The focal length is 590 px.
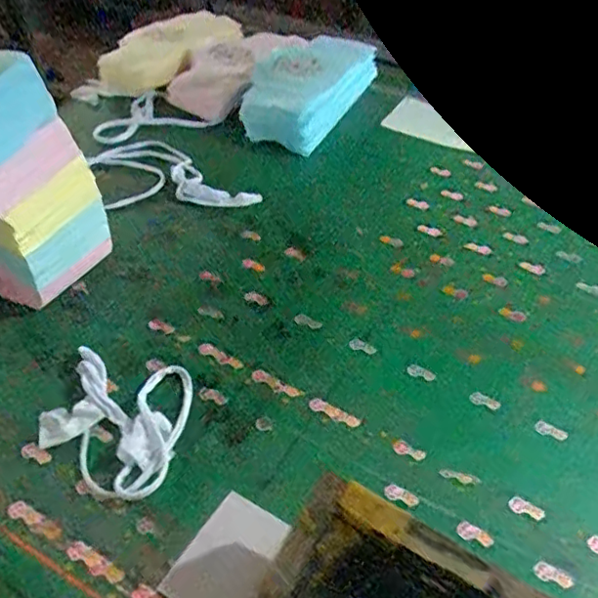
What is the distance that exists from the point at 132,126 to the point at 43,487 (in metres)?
0.701

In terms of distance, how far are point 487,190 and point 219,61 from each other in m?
0.610

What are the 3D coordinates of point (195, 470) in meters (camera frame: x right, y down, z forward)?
(-0.105, 0.175, 0.602)

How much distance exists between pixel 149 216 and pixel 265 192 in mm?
189

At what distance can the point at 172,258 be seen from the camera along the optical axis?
32.76 inches

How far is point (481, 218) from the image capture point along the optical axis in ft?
3.035

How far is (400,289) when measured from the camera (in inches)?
31.53

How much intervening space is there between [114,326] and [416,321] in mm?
388

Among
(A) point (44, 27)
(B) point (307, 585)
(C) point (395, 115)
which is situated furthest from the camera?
(A) point (44, 27)

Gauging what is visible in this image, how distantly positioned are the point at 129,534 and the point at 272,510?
0.142 m

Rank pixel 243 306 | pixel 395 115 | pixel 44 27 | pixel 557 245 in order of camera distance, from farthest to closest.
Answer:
1. pixel 44 27
2. pixel 395 115
3. pixel 557 245
4. pixel 243 306

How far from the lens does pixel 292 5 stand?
55.40 inches

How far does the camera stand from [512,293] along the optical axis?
807 mm

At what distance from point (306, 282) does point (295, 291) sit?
2.4 centimetres

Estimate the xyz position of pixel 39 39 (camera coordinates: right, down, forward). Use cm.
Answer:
(-60.4, -60.4, 137.0)

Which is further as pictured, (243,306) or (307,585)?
(243,306)

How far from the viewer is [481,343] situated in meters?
0.747

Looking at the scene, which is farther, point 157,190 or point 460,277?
point 157,190

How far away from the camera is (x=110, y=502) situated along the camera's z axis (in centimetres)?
58.5

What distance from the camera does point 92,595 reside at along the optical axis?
0.524 m

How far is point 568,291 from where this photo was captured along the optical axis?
2.660ft

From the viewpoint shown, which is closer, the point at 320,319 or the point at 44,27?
the point at 320,319

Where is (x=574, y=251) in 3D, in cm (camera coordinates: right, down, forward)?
(40.5, -7.0, 86.7)
